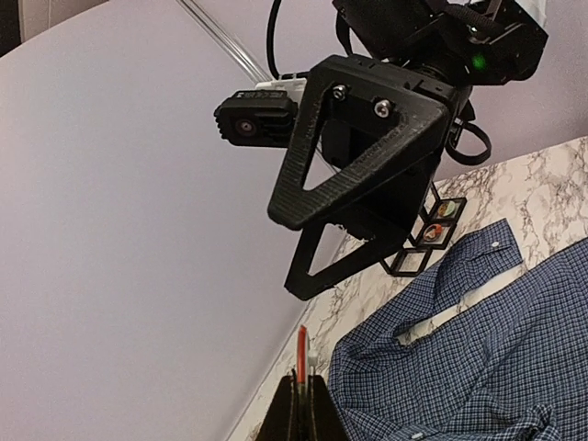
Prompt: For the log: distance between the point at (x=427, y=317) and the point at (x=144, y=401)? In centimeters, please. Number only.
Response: 54.7

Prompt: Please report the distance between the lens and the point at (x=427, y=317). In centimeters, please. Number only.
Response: 46.1

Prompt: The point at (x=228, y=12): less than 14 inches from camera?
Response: no

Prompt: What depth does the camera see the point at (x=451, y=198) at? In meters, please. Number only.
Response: 0.629

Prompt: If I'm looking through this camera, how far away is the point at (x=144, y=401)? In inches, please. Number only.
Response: 19.2

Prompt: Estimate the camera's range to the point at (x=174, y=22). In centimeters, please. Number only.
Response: 67.8

